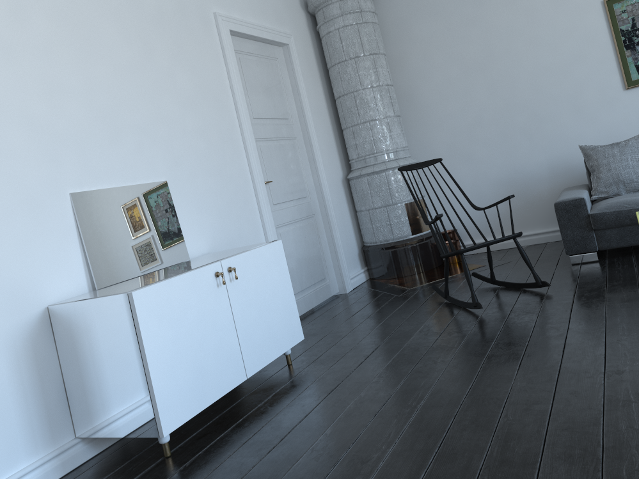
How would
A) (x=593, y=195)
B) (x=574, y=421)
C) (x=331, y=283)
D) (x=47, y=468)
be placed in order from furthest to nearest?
(x=331, y=283)
(x=593, y=195)
(x=47, y=468)
(x=574, y=421)

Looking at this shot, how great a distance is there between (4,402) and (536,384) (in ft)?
7.19

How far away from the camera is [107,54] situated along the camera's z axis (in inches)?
124

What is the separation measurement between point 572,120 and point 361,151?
1949 millimetres

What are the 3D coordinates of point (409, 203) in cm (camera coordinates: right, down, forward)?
(85, -35, 534)

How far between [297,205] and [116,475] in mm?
2778

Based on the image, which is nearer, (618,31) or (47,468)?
(47,468)

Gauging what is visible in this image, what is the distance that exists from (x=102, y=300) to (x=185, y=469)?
77 cm

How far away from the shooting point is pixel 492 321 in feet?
10.9

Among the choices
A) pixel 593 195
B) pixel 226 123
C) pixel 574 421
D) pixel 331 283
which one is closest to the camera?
pixel 574 421

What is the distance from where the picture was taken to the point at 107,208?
3005 millimetres

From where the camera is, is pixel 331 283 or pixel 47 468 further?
pixel 331 283

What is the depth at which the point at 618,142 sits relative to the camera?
4.56 meters

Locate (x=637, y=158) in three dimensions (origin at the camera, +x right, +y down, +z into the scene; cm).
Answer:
(246, -62, 432)

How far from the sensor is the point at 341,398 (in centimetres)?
273

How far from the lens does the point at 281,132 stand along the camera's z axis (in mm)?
4814

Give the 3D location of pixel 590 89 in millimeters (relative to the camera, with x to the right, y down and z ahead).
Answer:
(2436, -1344, 4929)

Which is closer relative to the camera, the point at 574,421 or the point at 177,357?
the point at 574,421

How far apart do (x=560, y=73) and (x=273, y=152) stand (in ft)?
8.96

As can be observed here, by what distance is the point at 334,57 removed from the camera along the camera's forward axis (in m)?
5.35

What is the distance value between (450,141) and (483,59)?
2.81 ft

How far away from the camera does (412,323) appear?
146 inches

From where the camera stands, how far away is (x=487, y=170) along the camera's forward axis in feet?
18.0
